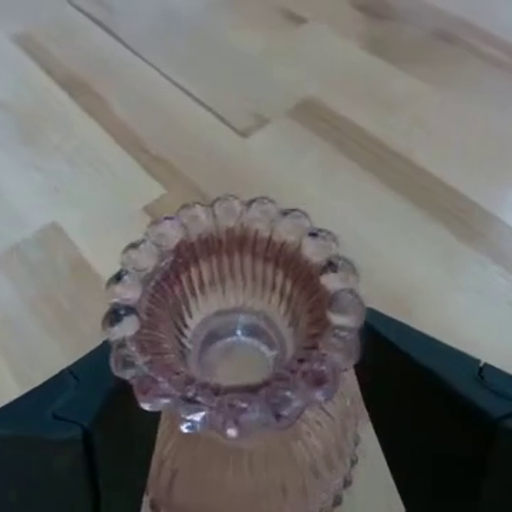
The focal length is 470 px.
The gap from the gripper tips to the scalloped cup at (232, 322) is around 0.5 inches.
